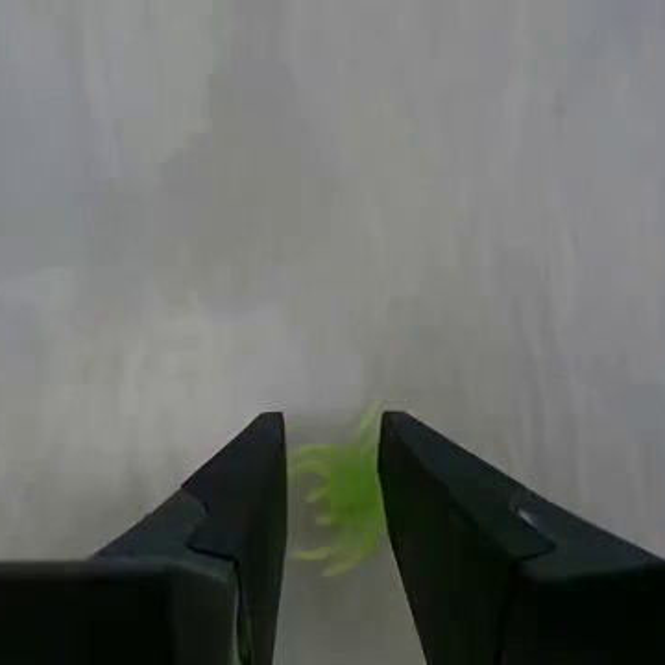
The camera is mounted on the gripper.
Input: how far r the fingers from the light green trinket near (x=331, y=518)
Use a full sentence.
Output: Measured from the fingertips, the light green trinket near (x=331, y=518) is 0.016 m away.
